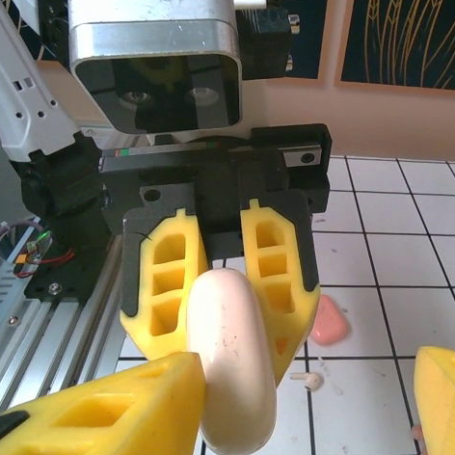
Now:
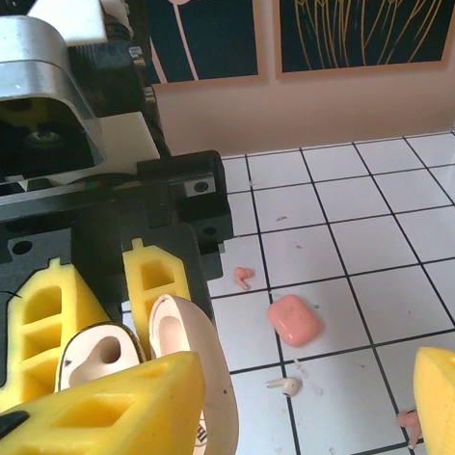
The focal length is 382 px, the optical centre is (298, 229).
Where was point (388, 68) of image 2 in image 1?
[443, 93]
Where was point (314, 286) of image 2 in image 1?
[345, 291]
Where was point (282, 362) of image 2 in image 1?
[307, 358]
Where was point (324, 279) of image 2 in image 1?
[355, 285]
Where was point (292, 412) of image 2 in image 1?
[311, 405]
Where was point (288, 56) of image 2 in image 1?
[349, 66]
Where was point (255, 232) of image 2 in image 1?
hidden
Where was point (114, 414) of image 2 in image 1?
on the gripper
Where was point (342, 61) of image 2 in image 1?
[400, 79]
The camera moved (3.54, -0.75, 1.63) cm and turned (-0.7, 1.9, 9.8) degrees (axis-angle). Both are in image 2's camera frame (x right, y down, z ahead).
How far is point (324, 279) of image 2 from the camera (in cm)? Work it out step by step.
In image 1: (355, 285)
Lens distortion: small
Corrected for the turn = (355, 285) rotated by (0.7, -1.9, -9.8) degrees = (350, 271)
Disparity in x = 350 − 324 = 26 px
Pixels from centre = 350 − 298 = 52 px
Depth = (focal length × move right − pixels from centre × move ahead) ÷ disparity = (382 × 3.54 − 52 × 1.63) ÷ 26 = (1352.28 − 84.76) ÷ 26 = 1267.52 ÷ 26 = 48.8 cm
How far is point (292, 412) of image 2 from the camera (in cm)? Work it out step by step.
In image 1: (311, 405)
Lens distortion: small
Corrected for the turn = (311, 405) rotated by (0.7, -1.9, -9.8) degrees = (327, 395)
Disparity in x = 327 − 292 = 35 px
Pixels from centre = 327 − 298 = 29 px
Depth = (focal length × move right − pixels from centre × move ahead) ÷ disparity = (382 × 3.54 − 29 × 1.63) ÷ 35 = (1352.28 − 47.27) ÷ 35 = 1305.01 ÷ 35 = 37.3 cm
